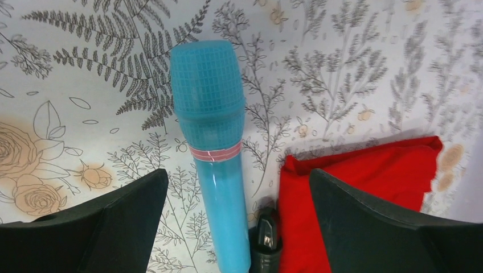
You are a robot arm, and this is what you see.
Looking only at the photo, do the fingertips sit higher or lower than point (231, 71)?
lower
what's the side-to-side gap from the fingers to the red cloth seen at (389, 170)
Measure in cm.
14.8 cm right
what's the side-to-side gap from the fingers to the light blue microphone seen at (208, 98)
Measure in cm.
1.6 cm left
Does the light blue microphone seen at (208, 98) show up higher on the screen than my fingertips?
yes
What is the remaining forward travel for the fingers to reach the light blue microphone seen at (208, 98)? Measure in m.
0.021 m
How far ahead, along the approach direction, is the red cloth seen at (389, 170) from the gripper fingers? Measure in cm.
5.0 cm
